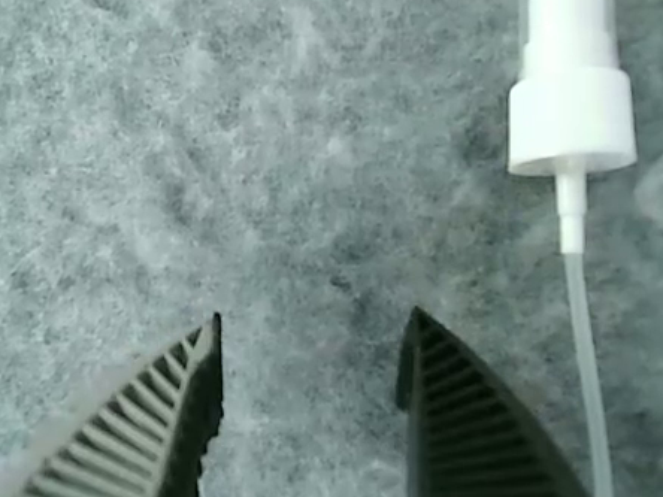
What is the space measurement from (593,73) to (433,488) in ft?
0.27

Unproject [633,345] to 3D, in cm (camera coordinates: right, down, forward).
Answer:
(5.8, 1.9, 13.3)

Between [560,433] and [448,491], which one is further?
[560,433]

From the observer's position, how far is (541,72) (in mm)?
131

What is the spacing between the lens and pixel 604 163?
0.424 feet

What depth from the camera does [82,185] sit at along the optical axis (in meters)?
0.15

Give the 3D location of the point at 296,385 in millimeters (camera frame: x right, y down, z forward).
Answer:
(-7, 29, 141)

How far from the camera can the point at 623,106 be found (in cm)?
12.8

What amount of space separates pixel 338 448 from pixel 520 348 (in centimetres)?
4.2

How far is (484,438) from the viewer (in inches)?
3.90

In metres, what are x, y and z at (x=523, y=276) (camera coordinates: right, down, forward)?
(0.038, 0.006, 0.137)

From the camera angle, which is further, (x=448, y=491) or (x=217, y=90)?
(x=217, y=90)

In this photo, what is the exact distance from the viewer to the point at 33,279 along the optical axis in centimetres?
15.0

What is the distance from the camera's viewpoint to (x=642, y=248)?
0.13 meters

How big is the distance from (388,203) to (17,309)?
8.7 centimetres

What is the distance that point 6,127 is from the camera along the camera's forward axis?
0.15 m

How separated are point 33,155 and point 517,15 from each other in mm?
110

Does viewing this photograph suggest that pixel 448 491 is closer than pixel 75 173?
Yes

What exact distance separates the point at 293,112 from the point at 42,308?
0.07m

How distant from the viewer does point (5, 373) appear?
0.490ft

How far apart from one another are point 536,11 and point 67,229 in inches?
4.30
